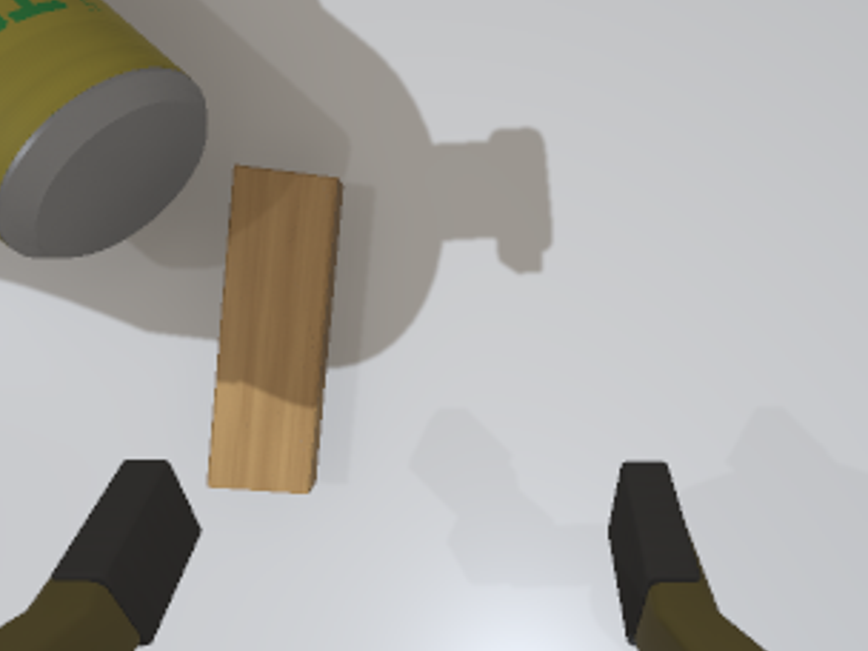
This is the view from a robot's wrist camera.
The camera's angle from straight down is 1°.
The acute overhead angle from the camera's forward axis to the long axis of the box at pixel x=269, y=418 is 5°.
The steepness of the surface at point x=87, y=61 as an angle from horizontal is 37°.
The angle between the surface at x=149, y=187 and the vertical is 0°.
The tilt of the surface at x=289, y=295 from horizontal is 0°.
